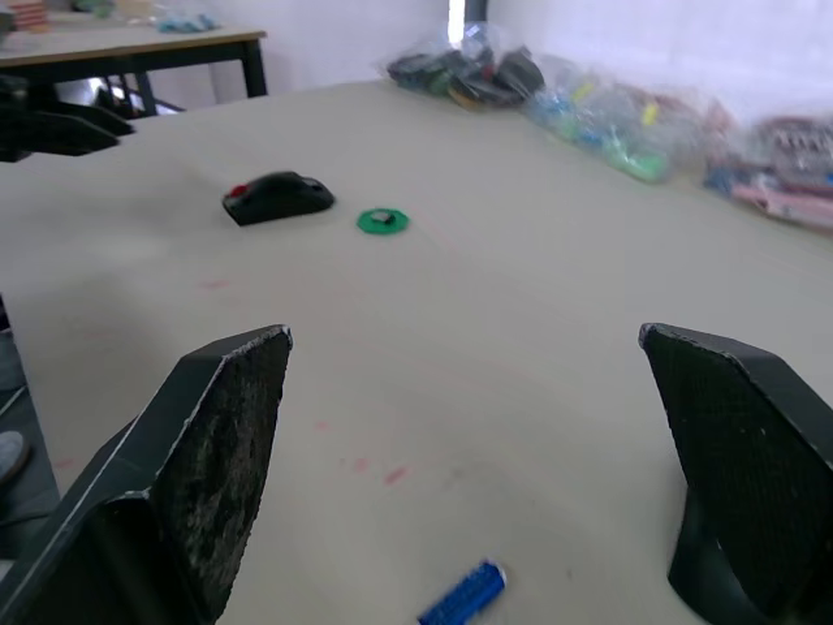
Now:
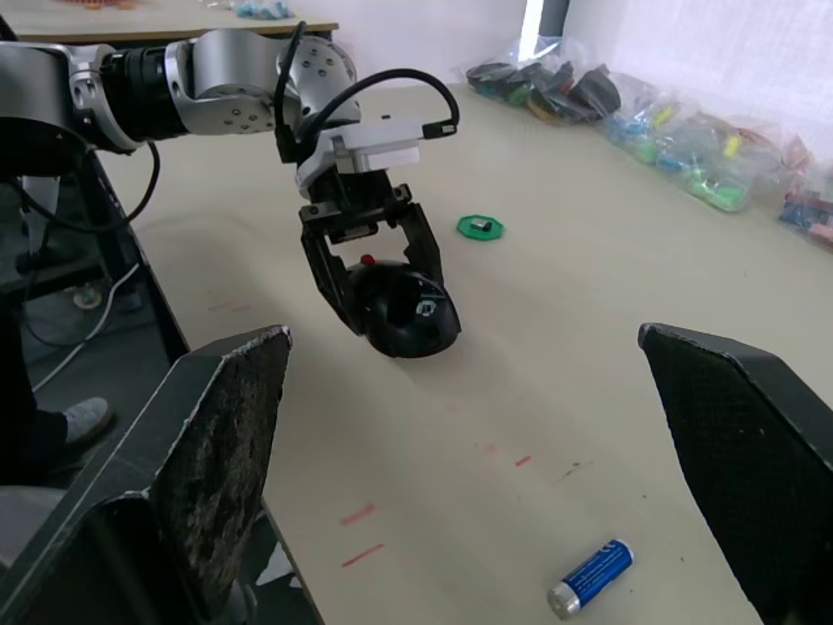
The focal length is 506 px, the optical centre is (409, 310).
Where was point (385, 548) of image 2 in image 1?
hidden
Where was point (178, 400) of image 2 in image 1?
on the gripper
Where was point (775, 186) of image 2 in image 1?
[694, 151]
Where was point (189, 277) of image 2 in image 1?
[47, 304]
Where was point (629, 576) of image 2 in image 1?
[507, 602]
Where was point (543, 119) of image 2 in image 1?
[464, 105]
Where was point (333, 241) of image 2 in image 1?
moved
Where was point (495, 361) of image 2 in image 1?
[378, 363]
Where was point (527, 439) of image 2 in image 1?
[404, 449]
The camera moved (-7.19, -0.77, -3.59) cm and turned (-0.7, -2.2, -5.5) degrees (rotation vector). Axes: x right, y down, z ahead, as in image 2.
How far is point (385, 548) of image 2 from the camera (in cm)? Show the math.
In image 1: hidden, so can't triangulate
Estimated depth ≈ 25.2 cm
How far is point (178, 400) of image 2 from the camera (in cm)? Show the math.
In image 1: it moves with the camera, so can't triangulate
Estimated depth ≈ 6.5 cm
